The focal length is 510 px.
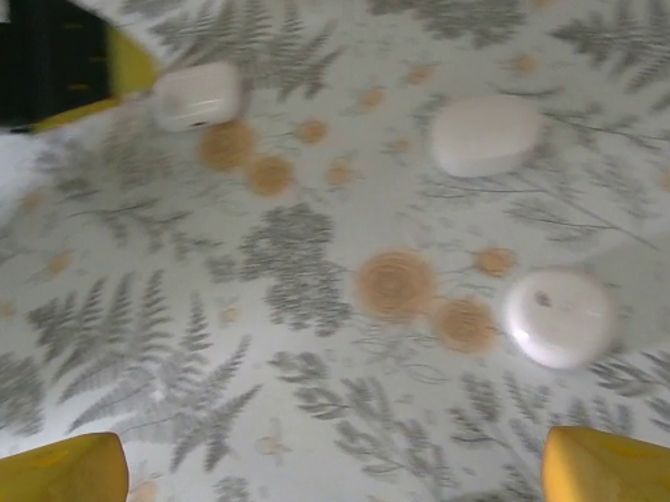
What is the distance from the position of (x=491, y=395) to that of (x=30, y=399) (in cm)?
25.3

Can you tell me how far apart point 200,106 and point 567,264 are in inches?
9.33

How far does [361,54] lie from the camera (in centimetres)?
34.4

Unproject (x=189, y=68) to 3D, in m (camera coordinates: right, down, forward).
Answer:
(-0.097, -0.121, 0.339)

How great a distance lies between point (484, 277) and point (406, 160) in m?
0.09

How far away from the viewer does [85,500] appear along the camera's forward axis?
0.258 ft

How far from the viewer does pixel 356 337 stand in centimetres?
26.7

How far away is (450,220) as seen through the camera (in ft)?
0.93

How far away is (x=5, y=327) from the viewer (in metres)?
0.31

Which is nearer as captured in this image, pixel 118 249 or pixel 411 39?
pixel 118 249

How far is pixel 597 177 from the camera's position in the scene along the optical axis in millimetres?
279

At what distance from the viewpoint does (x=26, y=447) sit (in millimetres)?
275

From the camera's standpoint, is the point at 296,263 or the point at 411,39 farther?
the point at 411,39

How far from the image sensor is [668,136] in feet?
0.92

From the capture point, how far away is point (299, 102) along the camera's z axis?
337 mm

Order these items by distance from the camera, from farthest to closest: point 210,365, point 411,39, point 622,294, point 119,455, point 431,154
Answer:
point 411,39
point 431,154
point 210,365
point 622,294
point 119,455

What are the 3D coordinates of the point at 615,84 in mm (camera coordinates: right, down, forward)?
(164, -98, 301)

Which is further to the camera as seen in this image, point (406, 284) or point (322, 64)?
point (322, 64)

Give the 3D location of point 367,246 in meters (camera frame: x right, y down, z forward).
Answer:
(0.018, -0.002, 0.287)

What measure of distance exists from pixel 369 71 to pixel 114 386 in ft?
0.81

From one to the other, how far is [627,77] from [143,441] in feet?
1.12

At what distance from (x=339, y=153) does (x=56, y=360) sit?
0.681 feet

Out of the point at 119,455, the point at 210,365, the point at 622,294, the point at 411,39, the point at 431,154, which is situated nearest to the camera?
the point at 119,455
